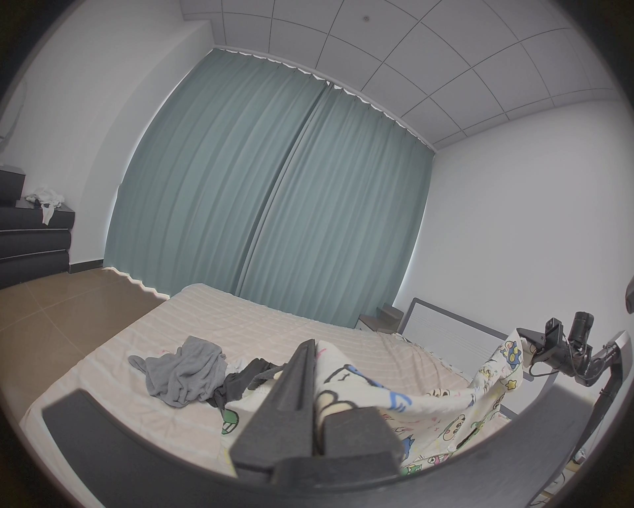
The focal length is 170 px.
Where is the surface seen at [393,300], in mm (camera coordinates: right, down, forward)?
(945, 563, 1941)

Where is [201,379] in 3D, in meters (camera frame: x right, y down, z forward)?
(-0.304, 0.333, 0.335)

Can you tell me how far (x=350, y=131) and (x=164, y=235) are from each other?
2.18 m

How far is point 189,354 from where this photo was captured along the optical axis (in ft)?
1.26

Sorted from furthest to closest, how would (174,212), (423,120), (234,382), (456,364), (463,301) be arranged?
1. (423,120)
2. (174,212)
3. (463,301)
4. (456,364)
5. (234,382)

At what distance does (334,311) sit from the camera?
5.766 ft

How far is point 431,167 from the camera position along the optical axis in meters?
1.93

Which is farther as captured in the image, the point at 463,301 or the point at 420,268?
the point at 420,268

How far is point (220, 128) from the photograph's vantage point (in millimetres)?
1282

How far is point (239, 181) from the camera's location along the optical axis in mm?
1400

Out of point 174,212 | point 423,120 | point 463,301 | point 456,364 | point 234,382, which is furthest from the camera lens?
point 423,120

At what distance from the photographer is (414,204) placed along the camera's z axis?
1.89 meters

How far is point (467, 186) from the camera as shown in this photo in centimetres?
136.2

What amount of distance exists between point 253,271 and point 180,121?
172.4cm

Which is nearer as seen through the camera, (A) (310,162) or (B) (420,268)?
(A) (310,162)

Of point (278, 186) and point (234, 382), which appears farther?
point (278, 186)

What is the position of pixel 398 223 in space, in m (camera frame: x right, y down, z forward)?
(0.956, -0.350, 1.852)

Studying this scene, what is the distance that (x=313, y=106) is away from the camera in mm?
1489

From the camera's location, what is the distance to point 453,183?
1558 mm

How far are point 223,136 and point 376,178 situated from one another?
1.63 m

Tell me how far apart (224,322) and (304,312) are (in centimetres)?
97.4

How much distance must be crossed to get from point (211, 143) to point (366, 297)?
7.419 feet

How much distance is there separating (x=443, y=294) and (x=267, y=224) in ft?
5.74
